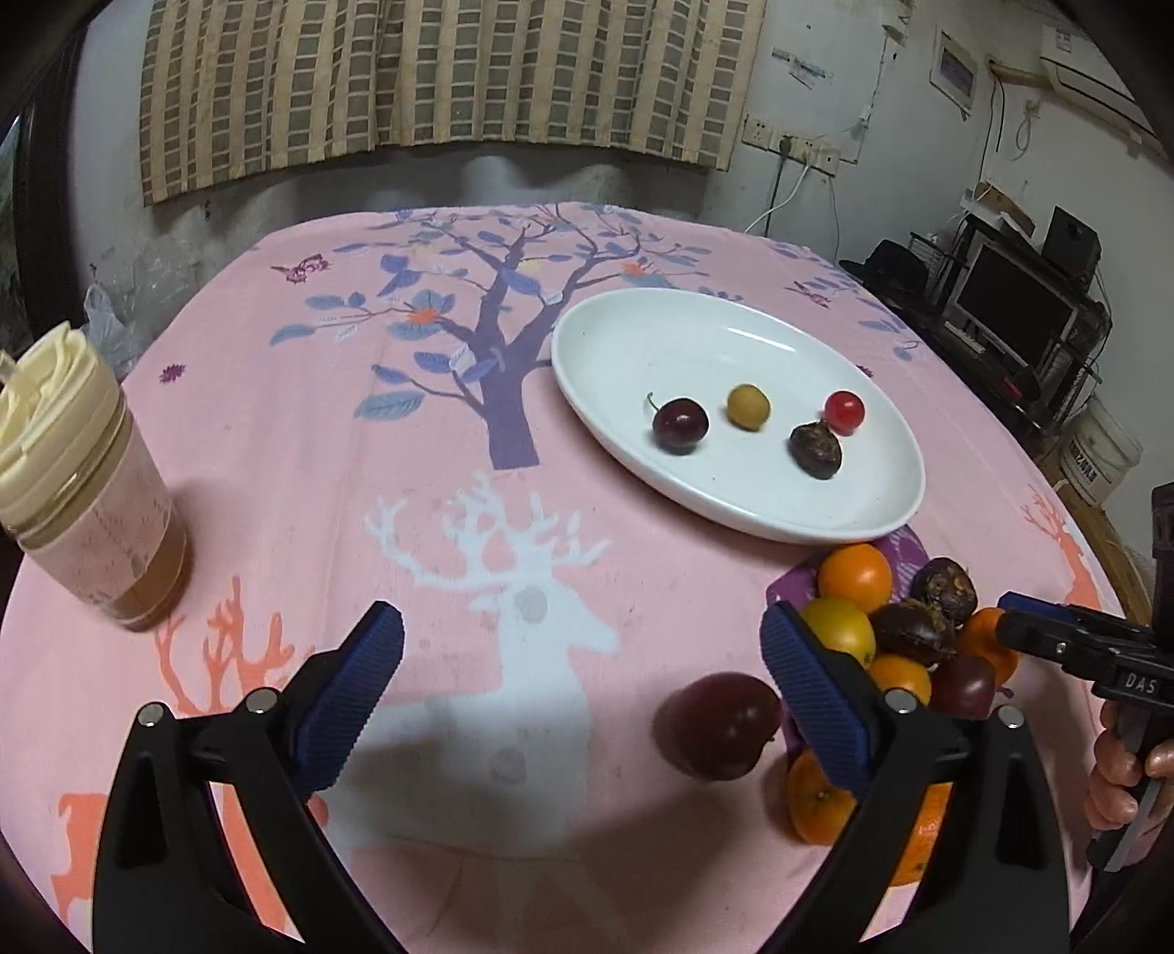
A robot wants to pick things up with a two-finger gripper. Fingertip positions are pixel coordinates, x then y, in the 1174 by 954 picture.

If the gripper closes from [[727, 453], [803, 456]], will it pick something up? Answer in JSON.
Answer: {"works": false, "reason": "misses"}

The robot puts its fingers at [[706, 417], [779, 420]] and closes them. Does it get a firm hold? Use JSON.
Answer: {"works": true}

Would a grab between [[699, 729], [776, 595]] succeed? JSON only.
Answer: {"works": false, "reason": "finger_hits_object"}

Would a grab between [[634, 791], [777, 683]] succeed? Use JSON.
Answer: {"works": true}

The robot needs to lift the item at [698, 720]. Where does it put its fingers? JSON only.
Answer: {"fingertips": [[673, 666], [744, 804]]}

